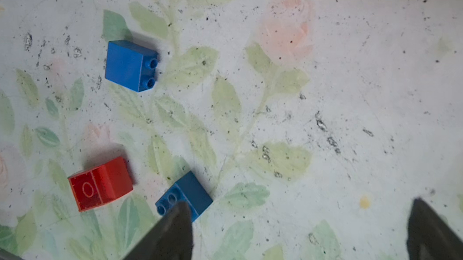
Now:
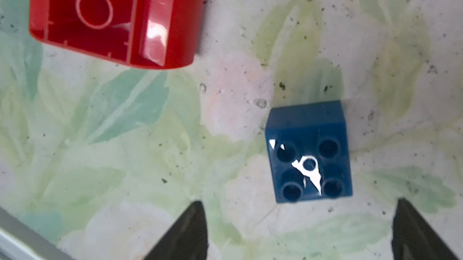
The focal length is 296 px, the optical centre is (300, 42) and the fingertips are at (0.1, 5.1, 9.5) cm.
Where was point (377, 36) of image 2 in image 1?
[184, 133]
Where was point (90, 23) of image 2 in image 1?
[89, 195]
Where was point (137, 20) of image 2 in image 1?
[98, 184]
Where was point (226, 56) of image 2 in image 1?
[145, 178]
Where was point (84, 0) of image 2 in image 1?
[84, 188]
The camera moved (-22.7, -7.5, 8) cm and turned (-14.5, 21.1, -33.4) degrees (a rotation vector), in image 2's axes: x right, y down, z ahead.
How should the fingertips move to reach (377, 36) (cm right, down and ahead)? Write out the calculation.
Match in image 1: (184, 133)
Lens distortion: small
With the camera's turn undone = (184, 133) rotated by (14.5, -21.1, 33.4) degrees = (19, -62)
Disparity in x = 19 - 377 = -358 px
Pixels from centre = 19 - 300 = -281 px
Depth = (focal length * move right - pixels from centre * move ahead) / disparity = (296 * (-22.7) - (-281) * 8) / (-358) = (-6719.2 - (-2248)) / (-358) = -4471.2 / (-358) = 12.5 cm
Right of the camera = (x - centre x) * depth / focal length = (377 - 300) * 12.5 / 296 = 3.3 cm
Down from the camera = (y - centre y) * depth / focal length = (36 - 42) * 12.5 / 296 = -0.3 cm
Offset = (right, down, depth) - fingertips = (3.3, -0.3, 12.5) - (0.1, 5.1, 9.5) = (3.2, -5.4, 3.0) cm
Between the fingers? no
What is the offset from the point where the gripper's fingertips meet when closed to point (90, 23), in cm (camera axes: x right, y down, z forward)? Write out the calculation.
Match in image 1: (89, 195)
Lens distortion: small
With the camera's turn undone = (89, 195) rotated by (14.5, -21.1, 33.4) degrees = (-184, -73)
Disparity in x = -184 - 90 = -274 px
Pixels from centre = -184 - 300 = -484 px
Depth = (focal length * move right - pixels from centre * move ahead) / disparity = (296 * (-22.7) - (-484) * 8) / (-274) = (-6719.2 - (-3872)) / (-274) = -2847.2 / (-274) = 10.4 cm
Right of the camera = (x - centre x) * depth / focal length = (90 - 300) * 10.4 / 296 = -7.4 cm
Down from the camera = (y - centre y) * depth / focal length = (23 - 42) * 10.4 / 296 = -0.7 cm
Offset = (right, down, depth) - fingertips = (-7.4, -0.7, 10.4) - (0.1, 5.1, 9.5) = (-7.5, -5.8, 0.9) cm
Between the fingers? no
